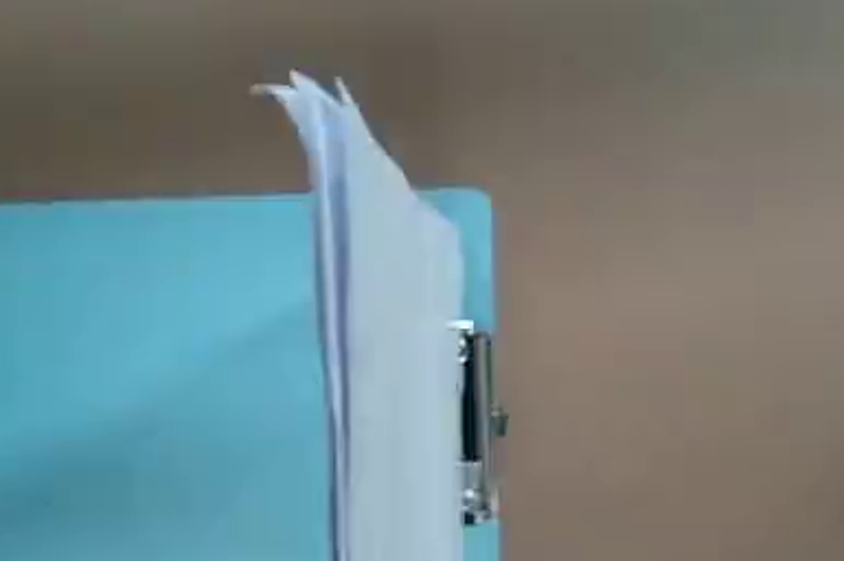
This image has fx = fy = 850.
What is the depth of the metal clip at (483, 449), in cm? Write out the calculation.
True size ~ 9.2 cm
Edges: (478, 329), (486, 519)
Size in pixels = sqrt((486 - 478)**2 + (519 - 329)**2) = 190 px
Depth = focal length * true size / size in pixels = 850 * 9.2 / 190 = 41.2 cm
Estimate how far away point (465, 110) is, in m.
0.38
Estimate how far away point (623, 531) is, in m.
0.43
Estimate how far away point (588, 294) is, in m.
0.41
